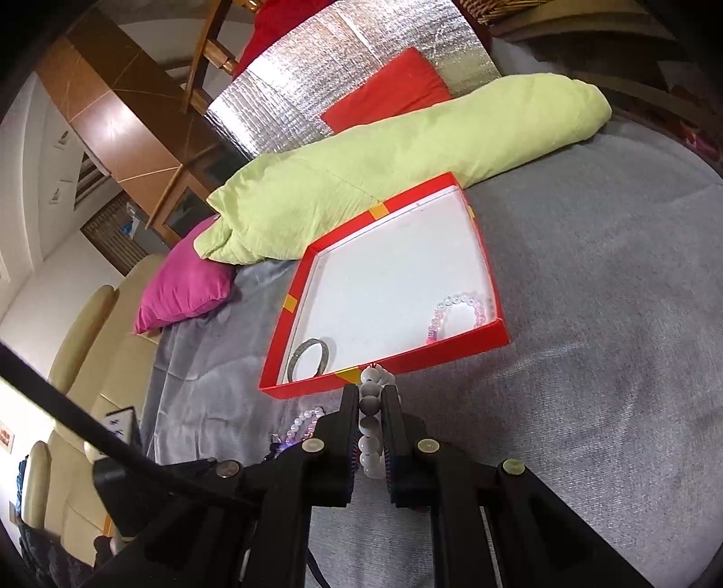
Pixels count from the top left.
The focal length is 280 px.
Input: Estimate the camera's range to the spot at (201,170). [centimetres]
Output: 80.8
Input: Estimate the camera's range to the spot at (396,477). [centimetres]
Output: 7.2
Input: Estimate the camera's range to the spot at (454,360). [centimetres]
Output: 20.3
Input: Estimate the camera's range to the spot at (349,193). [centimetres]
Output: 41.0
